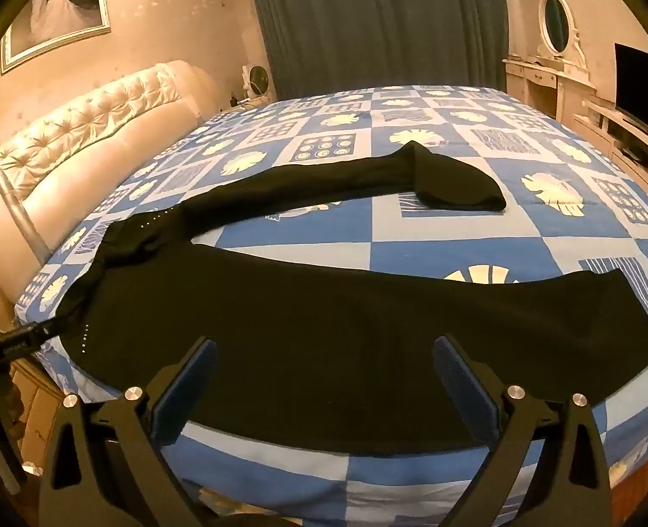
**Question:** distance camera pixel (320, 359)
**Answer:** It's 8.2 in away.

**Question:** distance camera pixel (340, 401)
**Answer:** It's 7.0 in away.

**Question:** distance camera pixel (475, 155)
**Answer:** It's 17.2 in away.

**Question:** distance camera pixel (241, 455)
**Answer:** It's 6.2 in away.

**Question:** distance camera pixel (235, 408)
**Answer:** It's 7.3 in away.

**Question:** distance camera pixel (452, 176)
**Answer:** It's 13.2 in away.

